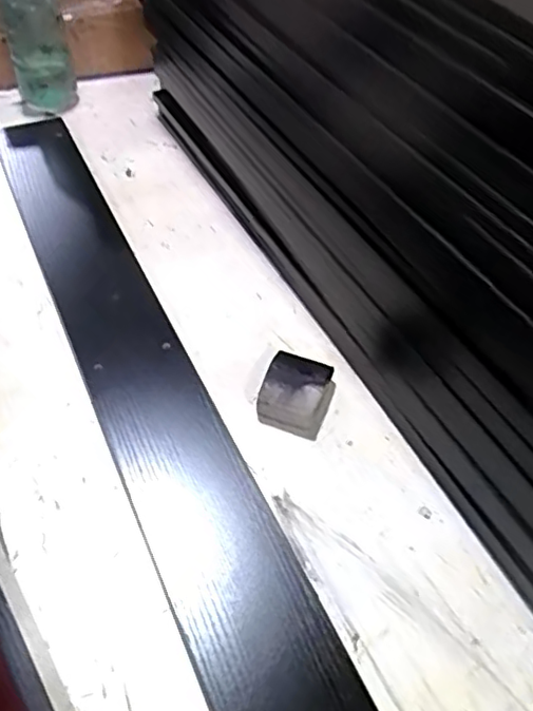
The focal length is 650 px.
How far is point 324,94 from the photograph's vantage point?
509 mm

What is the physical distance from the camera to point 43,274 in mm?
691

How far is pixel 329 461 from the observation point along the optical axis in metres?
0.564

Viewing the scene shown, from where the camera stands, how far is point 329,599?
481 millimetres

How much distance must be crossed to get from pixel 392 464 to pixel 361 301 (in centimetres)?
14.3

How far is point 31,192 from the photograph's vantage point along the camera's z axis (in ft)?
2.555

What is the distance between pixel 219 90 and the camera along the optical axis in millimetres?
692

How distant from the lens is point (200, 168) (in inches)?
32.48

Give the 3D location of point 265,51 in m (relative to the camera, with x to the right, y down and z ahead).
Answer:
(-0.002, -0.265, 0.566)

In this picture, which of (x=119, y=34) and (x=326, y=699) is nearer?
(x=326, y=699)

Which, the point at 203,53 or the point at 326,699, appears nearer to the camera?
the point at 326,699

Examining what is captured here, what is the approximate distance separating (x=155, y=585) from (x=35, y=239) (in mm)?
435

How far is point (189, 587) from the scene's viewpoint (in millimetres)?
471

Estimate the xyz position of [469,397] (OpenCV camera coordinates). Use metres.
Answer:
(0.145, 0.030, 0.478)

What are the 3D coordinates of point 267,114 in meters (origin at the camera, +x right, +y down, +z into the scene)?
(0.000, -0.223, 0.603)

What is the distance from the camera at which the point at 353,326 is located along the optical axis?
1.956 ft

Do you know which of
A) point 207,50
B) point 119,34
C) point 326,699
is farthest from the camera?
point 119,34

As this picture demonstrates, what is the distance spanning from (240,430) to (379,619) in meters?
0.191

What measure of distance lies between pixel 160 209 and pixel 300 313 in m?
0.237

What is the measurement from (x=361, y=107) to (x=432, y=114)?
6.7 cm

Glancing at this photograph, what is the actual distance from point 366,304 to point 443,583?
23.1cm

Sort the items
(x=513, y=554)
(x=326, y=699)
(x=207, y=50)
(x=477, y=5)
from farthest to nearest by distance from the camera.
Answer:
(x=207, y=50)
(x=513, y=554)
(x=326, y=699)
(x=477, y=5)

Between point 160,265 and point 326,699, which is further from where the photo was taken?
point 160,265
